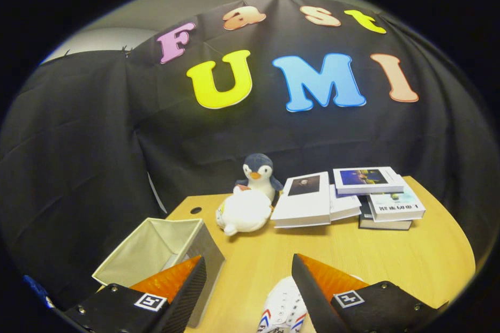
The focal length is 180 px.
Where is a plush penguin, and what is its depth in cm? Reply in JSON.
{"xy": [258, 167], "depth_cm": 58.1}
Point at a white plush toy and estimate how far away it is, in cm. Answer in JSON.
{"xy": [244, 210], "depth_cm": 51.8}
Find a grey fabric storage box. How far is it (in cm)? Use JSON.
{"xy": [165, 242], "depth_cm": 45.7}
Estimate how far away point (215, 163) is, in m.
0.88
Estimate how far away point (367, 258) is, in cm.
32.2
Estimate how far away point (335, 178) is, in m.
0.55
